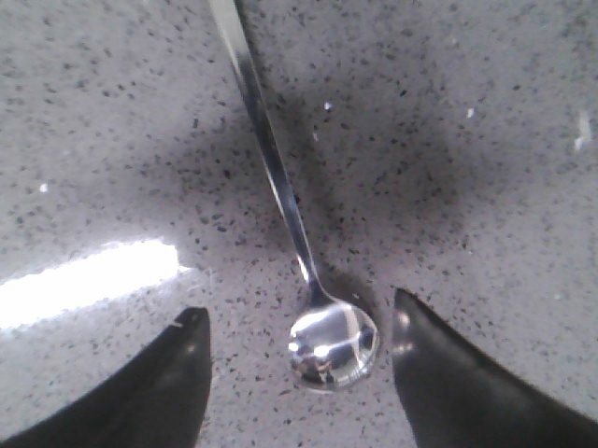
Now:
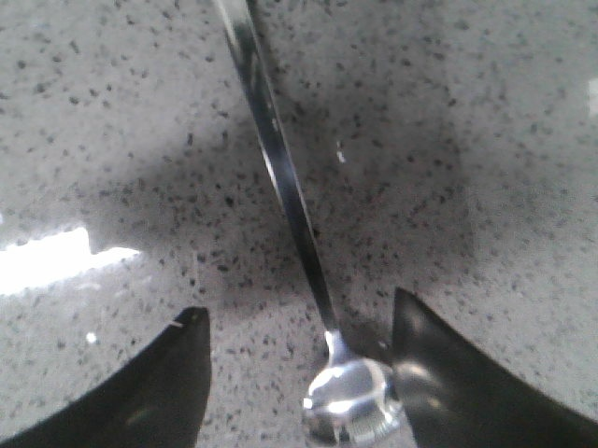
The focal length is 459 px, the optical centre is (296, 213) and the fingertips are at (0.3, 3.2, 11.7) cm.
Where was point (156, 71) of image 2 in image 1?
[170, 70]
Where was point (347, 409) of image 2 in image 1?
[328, 354]
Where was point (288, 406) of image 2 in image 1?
[278, 350]
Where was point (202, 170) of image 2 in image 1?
[205, 147]
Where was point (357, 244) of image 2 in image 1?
[331, 208]
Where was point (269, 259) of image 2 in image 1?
[259, 222]
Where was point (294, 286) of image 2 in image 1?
[280, 244]
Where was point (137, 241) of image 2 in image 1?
[153, 206]
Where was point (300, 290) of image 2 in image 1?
[285, 248]
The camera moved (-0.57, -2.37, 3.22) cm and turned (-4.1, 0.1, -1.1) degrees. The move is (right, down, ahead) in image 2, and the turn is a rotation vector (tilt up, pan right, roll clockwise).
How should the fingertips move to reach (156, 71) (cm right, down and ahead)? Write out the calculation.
Same point in image 1: (170, 70)
Lens distortion: small
With the camera's turn undone = (170, 70) rotated by (4.1, -0.1, 1.1) degrees = (169, 31)
Shift in y = 31 − 71 = -40 px
Pixels from centre = 31 − 213 = -182 px
Depth = (focal length × move down − pixels from centre × move ahead) ÷ shift = (459 × (-2.37) − (-182) × 3.22) ÷ (-40) = (-1087.83 − (-586.04)) ÷ (-40) = -501.79 ÷ (-40) = 12.5 cm
Right of the camera = (x − centre x) × depth ÷ focal length = (156 − 296) × 12.5 ÷ 459 = -3.8 cm
Down from the camera = (y − centre y) × depth ÷ focal length = (71 − 213) × 12.5 ÷ 459 = -3.9 cm
From the fingertips = (right, down, depth) − fingertips = (-3.8, -3.9, 12.5) − (0.3, 3.2, 11.7) = (-4.1, -7.1, 0.8) cm
Would the fingertips close on that exact spot? no
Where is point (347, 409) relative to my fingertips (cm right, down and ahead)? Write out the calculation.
Same point in image 1: (328, 354)
Lens distortion: small
With the camera's turn undone = (328, 354) rotated by (4.1, -0.1, 1.1) degrees = (324, 319)
Shift in y = 319 − 409 = -90 px
Pixels from centre = 319 − 213 = 106 px
Depth = (focal length × move down − pixels from centre × move ahead) ÷ shift = (459 × (-2.37) − 106 × 3.22) ÷ (-90) = (-1087.83 − 341.32) ÷ (-90) = -1429.15 ÷ (-90) = 15.9 cm
Right of the camera = (x − centre x) × depth ÷ focal length = (347 − 296) × 15.9 ÷ 459 = 1.8 cm
Down from the camera = (y − centre y) × depth ÷ focal length = (409 − 213) × 15.9 ÷ 459 = 6.8 cm
From the fingertips = (right, down, depth) − fingertips = (1.8, 6.8, 15.9) − (0.3, 3.2, 11.7) = (1.5, 3.6, 4.2) cm
Would the fingertips close on that exact spot? no
